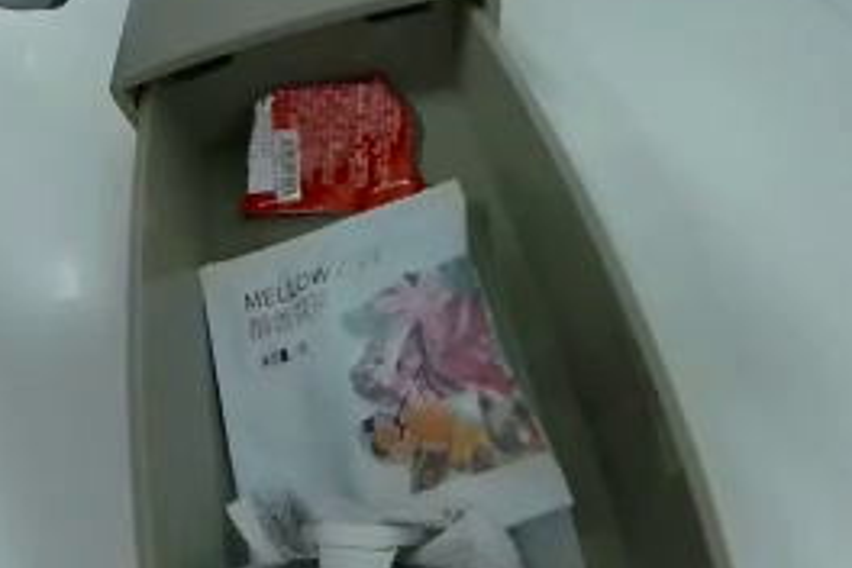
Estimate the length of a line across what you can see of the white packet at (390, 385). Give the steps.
Real size ~ 8.1 cm
Endpoints: (231, 442), (505, 345)
Size in pixels = sqrt((505 - 231)**2 + (442 - 345)**2) = 291 px
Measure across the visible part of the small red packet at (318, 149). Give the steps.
Real size ~ 5.9 cm
Endpoints: (249, 160), (416, 136)
Size in pixels = sqrt((416 - 249)**2 + (160 - 136)**2) = 169 px
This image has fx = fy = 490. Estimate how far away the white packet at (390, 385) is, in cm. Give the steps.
Depth = focal length * real size / size in pixels = 490 * 8.1 / 291 = 13.6 cm
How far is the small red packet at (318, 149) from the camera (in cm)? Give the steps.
Depth = focal length * real size / size in pixels = 490 * 5.9 / 169 = 17.1 cm
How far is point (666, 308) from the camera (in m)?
0.142
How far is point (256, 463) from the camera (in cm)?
13.2
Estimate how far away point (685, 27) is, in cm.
19.5
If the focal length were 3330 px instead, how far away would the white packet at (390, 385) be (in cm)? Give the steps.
Depth = focal length * real size / size in pixels = 3330 * 8.1 / 291 = 92.7 cm
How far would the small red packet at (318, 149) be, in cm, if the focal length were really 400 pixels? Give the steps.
Depth = focal length * real size / size in pixels = 400 * 5.9 / 169 = 14.0 cm
